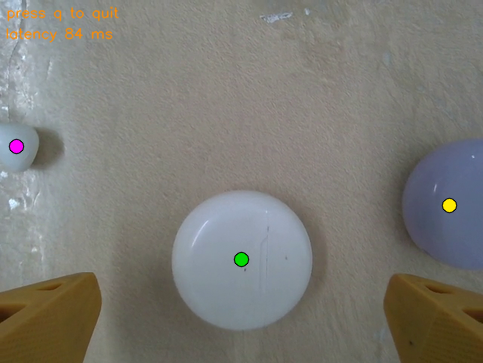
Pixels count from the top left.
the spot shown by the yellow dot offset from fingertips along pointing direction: 2 cm
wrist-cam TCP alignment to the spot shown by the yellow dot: right: 7 cm, up: 2 cm
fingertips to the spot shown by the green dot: 1 cm
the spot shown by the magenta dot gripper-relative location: left: 8 cm, up: 4 cm, forward: 2 cm
